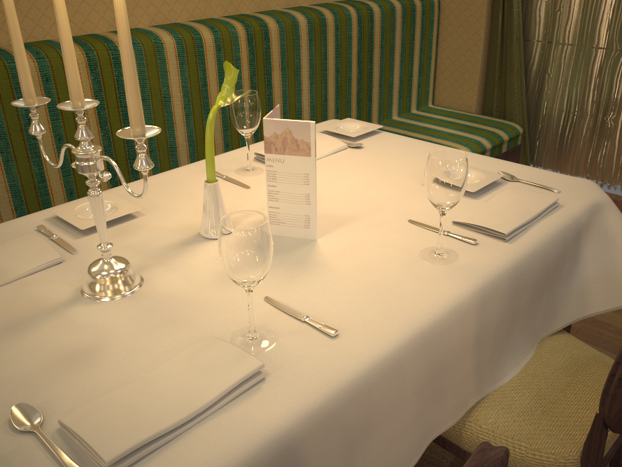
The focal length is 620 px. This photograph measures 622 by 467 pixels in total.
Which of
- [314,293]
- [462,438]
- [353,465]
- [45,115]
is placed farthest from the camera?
[45,115]

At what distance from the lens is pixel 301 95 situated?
3.10 meters

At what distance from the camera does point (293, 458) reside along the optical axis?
0.90 m

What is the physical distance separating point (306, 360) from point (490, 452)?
17.5 inches

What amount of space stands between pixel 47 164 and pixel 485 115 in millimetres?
2625

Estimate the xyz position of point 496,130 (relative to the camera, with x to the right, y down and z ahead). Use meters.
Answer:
(1.05, -0.58, 3.51)

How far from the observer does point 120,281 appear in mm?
1201

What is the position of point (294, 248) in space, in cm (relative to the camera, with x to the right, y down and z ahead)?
(-4, 3, 137)

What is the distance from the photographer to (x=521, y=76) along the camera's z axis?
363 cm

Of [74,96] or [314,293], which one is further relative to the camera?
[314,293]

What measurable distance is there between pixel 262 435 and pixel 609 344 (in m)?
1.83

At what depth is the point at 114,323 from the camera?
1120 millimetres

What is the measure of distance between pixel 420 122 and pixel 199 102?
1501 millimetres

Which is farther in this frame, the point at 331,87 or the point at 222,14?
the point at 331,87

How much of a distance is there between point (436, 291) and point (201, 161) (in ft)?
3.13

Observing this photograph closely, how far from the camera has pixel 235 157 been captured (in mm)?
1920

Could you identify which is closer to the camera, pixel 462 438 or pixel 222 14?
pixel 462 438

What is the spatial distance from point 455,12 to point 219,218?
2.85 meters

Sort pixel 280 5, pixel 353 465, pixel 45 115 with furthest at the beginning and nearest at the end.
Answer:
1. pixel 280 5
2. pixel 45 115
3. pixel 353 465

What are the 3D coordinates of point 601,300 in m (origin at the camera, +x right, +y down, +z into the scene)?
(0.73, 0.17, 1.55)

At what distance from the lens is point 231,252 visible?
95 cm

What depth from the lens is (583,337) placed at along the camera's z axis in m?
2.32

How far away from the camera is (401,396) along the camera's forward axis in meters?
1.08
